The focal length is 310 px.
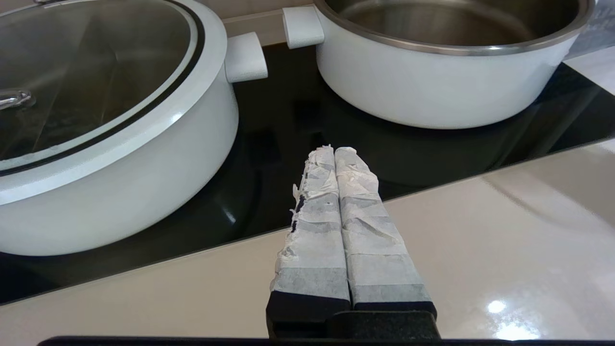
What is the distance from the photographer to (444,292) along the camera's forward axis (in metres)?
0.264

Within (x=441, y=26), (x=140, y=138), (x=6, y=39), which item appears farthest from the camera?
(x=441, y=26)

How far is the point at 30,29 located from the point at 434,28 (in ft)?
1.763

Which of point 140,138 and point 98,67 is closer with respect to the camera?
point 140,138

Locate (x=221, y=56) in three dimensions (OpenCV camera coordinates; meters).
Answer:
(-0.084, -0.116, 0.297)

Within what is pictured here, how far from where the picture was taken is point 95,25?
1.233 ft

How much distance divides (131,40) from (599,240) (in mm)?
543

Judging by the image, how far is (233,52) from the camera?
1.115 feet

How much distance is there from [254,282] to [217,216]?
82 mm

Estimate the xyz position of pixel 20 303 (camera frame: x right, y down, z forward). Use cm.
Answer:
(-25.2, 11.1, 27.1)

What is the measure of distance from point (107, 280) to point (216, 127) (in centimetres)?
17.3

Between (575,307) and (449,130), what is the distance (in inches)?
8.47

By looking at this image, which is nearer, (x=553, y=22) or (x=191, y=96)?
(x=191, y=96)

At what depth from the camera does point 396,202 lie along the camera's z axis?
0.323 metres

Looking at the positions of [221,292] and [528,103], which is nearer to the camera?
[221,292]

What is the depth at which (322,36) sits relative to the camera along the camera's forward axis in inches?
14.29

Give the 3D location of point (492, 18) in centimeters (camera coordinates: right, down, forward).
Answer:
(27.6, -23.9, 46.6)

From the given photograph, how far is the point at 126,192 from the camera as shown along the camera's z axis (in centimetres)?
25.4

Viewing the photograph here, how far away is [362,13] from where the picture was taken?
0.496 meters

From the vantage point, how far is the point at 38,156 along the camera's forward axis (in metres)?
0.218

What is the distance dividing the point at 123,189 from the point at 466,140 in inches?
14.37

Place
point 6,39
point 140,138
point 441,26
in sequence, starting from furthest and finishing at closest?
point 441,26, point 6,39, point 140,138

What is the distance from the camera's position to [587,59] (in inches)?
18.47
